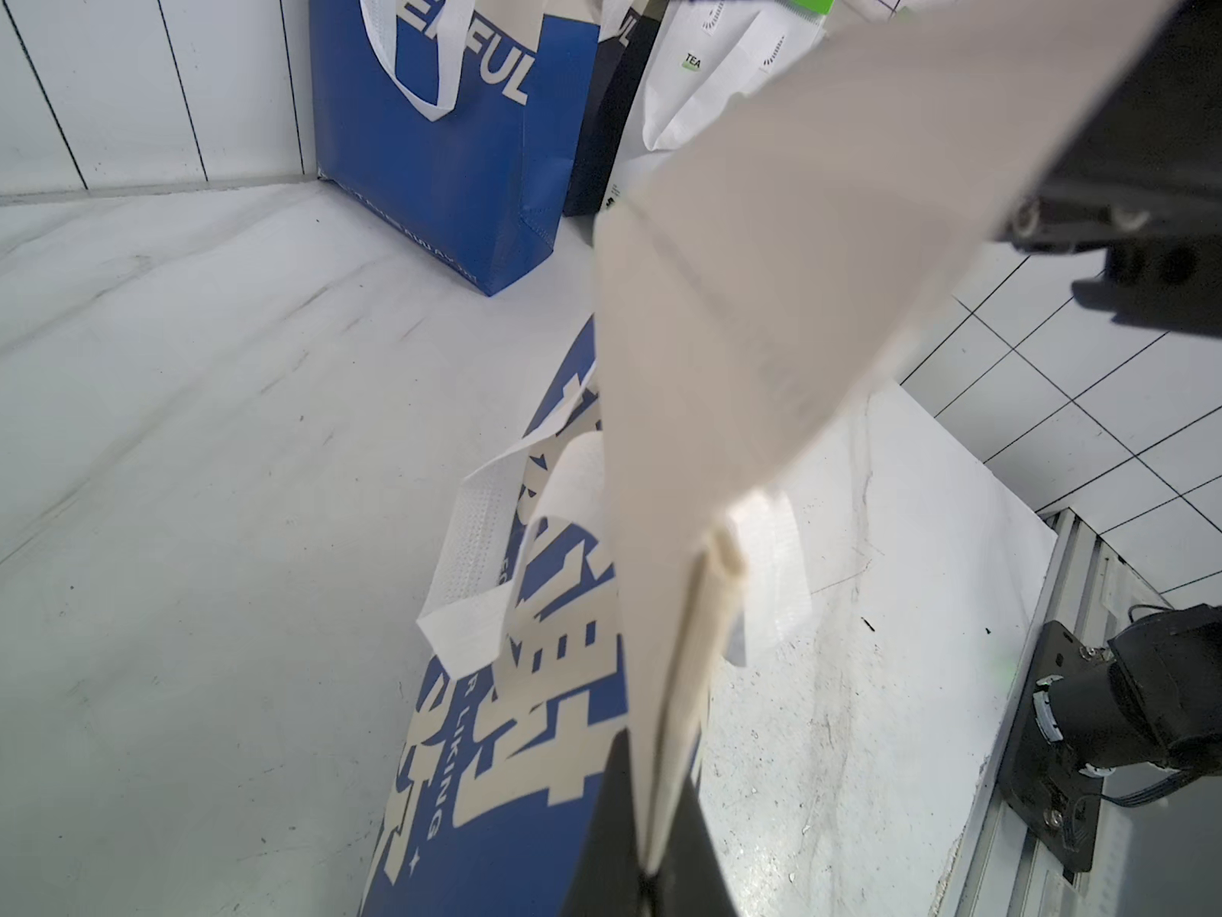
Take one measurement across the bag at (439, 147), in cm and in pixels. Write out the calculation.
Actual span ≈ 21.3 cm
Opposite edges: (317, 147), (575, 147)
Span in pixels = 575 - 317 = 258 px
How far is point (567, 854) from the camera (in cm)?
10.4
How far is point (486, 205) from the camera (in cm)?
39.9
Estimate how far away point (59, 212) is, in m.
0.338
